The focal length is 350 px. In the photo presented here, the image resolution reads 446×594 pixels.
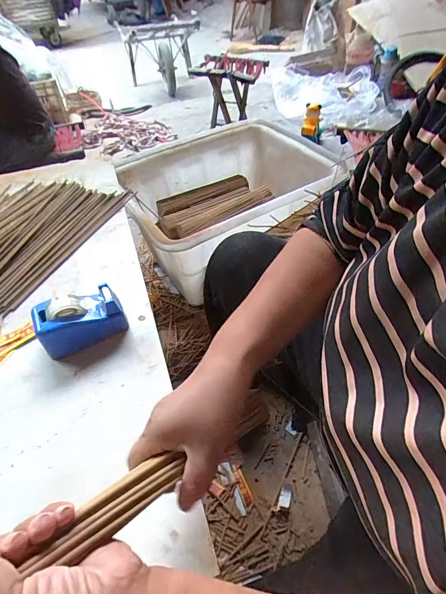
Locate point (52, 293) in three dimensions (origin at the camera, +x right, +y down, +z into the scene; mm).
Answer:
(-245, -5, 495)

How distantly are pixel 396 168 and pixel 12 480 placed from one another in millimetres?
432

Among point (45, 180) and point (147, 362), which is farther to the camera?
point (45, 180)

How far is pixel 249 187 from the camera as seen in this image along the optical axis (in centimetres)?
112.3

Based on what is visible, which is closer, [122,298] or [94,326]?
[94,326]

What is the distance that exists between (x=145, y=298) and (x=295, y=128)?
5.259 feet

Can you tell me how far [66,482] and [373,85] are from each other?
2.283 meters

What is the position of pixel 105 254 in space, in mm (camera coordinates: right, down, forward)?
(-188, -69, 553)

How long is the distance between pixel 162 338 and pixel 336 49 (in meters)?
2.466

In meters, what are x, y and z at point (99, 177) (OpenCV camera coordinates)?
(-0.248, -0.239, 0.692)

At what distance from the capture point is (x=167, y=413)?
25.9 centimetres

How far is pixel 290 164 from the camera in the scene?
3.357 feet

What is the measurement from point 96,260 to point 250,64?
135.8cm

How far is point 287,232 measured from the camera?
2.705 feet

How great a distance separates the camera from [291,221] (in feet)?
2.856

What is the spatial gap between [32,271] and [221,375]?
0.395 m

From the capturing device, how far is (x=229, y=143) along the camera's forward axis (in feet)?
3.564

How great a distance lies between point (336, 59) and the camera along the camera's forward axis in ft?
7.493

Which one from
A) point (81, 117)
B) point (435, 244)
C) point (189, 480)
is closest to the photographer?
point (435, 244)

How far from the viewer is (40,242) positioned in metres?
0.544

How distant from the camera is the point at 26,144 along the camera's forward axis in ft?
3.574

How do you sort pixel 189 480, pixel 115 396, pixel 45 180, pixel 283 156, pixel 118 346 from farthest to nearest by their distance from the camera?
pixel 283 156 > pixel 45 180 > pixel 118 346 > pixel 115 396 > pixel 189 480
